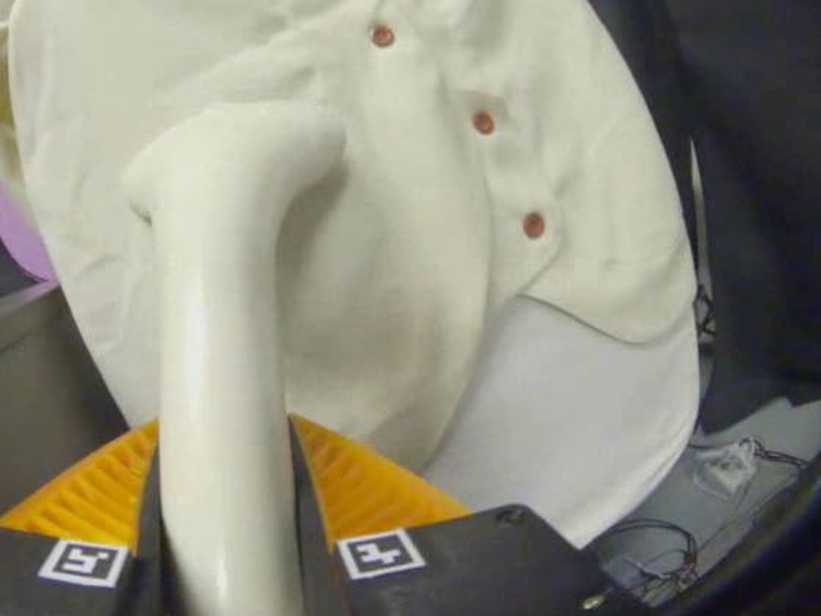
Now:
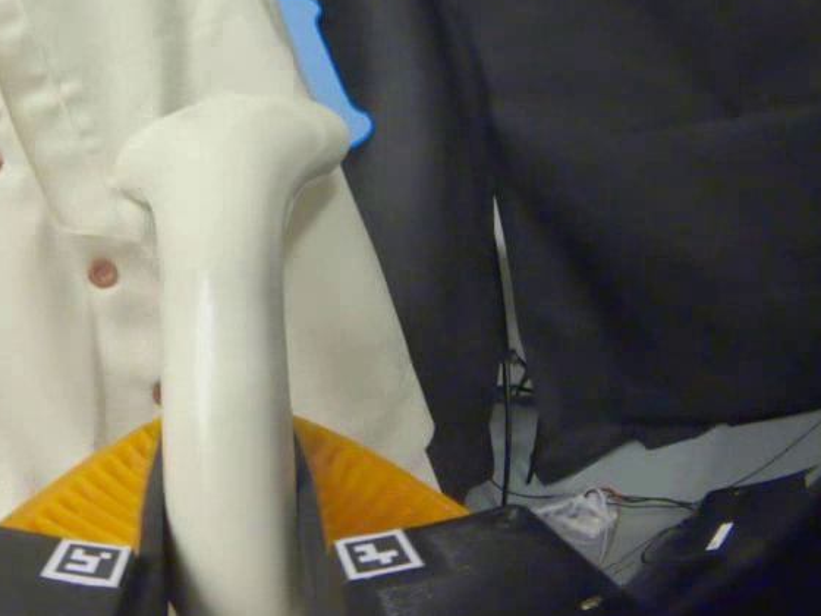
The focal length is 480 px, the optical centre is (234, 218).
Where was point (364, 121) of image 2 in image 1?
hidden
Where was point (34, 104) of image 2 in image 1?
out of view
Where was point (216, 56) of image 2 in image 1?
out of view
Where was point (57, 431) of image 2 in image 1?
[457, 260]
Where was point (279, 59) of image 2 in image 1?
out of view
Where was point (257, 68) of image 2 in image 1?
out of view
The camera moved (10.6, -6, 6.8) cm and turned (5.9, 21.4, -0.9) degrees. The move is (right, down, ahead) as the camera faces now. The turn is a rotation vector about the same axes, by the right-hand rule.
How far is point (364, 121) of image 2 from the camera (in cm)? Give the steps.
Same point in image 1: hidden, so can't triangulate
Depth by eye ≈ 69.6 cm
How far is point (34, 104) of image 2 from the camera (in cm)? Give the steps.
Same point in image 1: out of view, so can't triangulate
Depth by eye ≈ 22.3 cm
